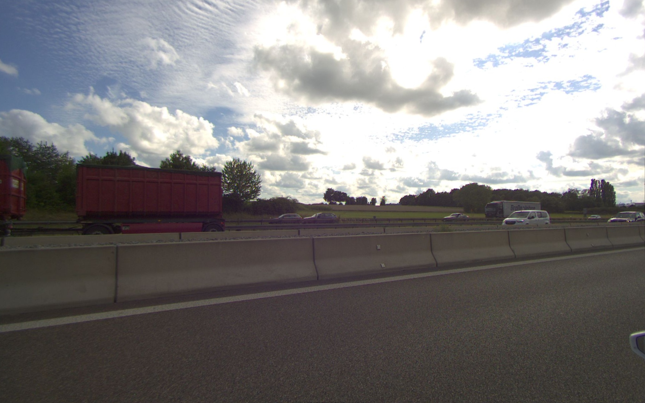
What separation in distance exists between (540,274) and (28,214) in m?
19.6

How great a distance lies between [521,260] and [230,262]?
26.5ft

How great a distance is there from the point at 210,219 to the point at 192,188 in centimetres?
189

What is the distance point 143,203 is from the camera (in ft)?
54.8

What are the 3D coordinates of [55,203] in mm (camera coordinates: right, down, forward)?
(-11922, 95, 14862)

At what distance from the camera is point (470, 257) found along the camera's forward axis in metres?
9.24

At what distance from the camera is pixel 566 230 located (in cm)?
1237

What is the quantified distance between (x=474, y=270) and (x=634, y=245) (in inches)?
224

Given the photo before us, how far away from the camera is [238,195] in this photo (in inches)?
753

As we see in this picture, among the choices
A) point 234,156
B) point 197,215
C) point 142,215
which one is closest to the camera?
point 142,215

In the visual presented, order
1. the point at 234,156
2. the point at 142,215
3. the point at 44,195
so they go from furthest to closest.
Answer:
the point at 234,156 > the point at 142,215 > the point at 44,195

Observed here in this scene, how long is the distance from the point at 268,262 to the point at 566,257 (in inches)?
353

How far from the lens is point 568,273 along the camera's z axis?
24.6 feet

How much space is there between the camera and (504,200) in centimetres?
6715

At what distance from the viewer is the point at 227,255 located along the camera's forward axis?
605 cm

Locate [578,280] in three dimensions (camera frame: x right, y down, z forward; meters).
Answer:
(5.32, 1.57, 6.84)

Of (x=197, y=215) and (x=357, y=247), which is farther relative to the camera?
(x=197, y=215)

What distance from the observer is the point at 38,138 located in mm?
51707

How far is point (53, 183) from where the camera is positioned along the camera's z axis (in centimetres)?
1485

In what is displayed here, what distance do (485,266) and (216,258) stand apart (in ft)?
20.8

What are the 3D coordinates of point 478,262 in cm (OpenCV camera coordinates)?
(421, 157, 891)

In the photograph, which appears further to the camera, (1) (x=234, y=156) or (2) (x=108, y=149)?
(1) (x=234, y=156)

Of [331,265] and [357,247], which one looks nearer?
[331,265]
